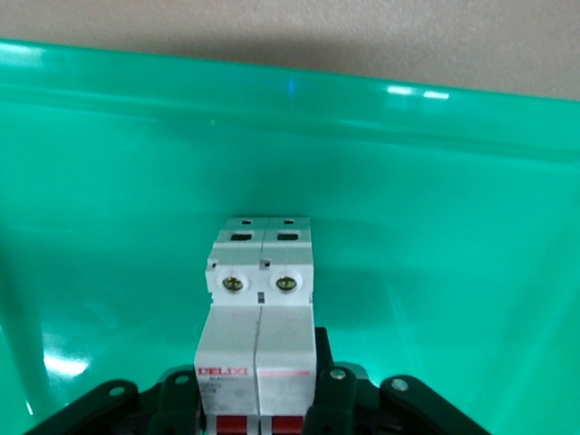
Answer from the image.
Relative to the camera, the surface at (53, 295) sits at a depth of 0.18 meters.
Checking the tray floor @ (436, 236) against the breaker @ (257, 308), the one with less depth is the breaker.
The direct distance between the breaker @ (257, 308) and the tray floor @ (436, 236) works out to 0.08 meters.
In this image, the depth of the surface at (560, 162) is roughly 0.14 meters.
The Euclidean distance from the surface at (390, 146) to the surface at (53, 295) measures 0.18 meters.
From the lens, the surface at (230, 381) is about 0.11 meters away.
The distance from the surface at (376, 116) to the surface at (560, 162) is 0.08 meters.
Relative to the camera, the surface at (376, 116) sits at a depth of 0.12 meters.
